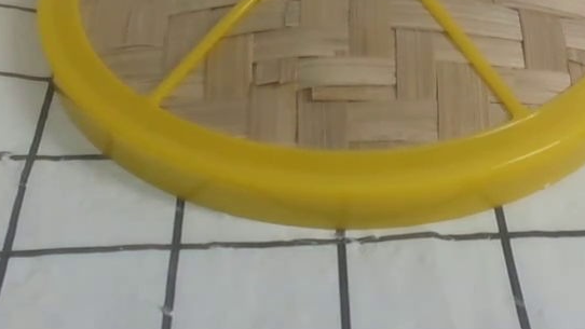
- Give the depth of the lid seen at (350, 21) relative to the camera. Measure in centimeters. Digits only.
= 32.1
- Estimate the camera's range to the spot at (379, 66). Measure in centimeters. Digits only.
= 30.8
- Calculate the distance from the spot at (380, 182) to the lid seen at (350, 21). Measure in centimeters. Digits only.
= 6.4
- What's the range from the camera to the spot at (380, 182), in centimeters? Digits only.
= 28.6
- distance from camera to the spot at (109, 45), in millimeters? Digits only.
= 331
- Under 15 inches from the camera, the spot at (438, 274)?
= yes
